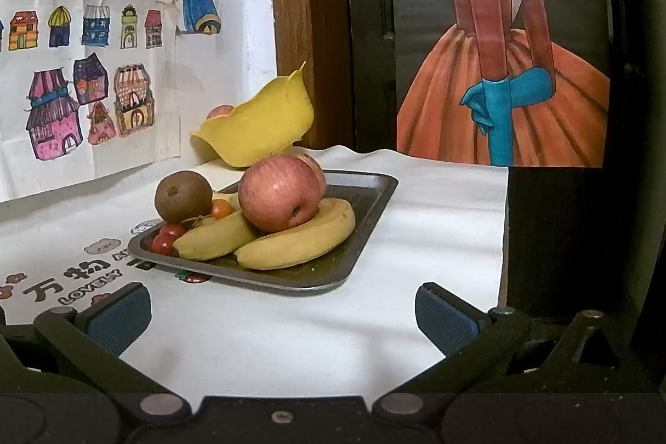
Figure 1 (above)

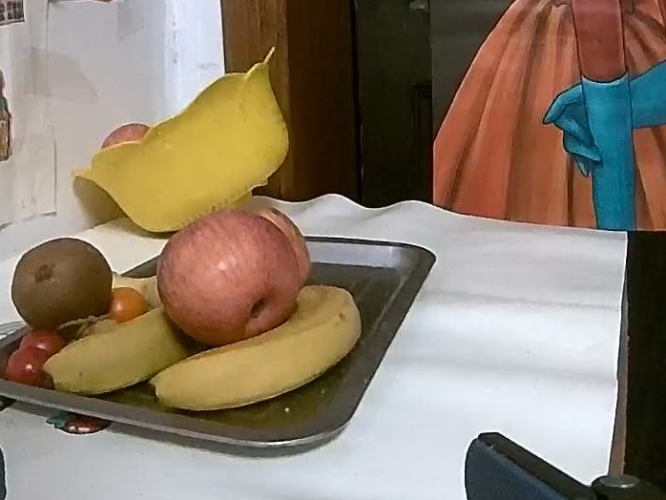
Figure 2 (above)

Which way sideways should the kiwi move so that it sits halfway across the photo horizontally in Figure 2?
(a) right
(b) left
(a) right
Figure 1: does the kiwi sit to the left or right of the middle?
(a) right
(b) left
(b) left
